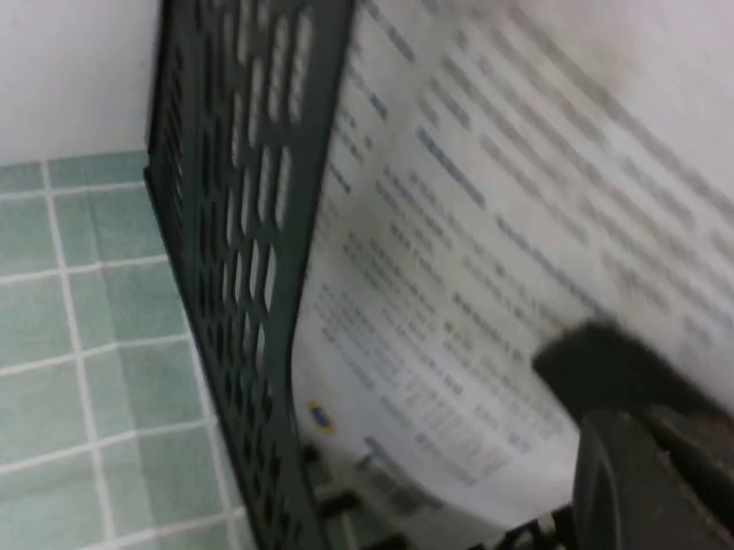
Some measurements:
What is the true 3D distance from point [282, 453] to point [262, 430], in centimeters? 2.1 centimeters or so.
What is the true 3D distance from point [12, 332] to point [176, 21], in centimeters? 15.9 centimeters or so.
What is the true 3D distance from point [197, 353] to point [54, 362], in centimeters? 6.2 centimeters or so.
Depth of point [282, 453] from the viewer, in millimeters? I'd estimate 244 millimeters.
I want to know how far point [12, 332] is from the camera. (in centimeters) Its depth is about 31.4 centimeters.
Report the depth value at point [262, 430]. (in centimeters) 26.2 centimeters from the camera.
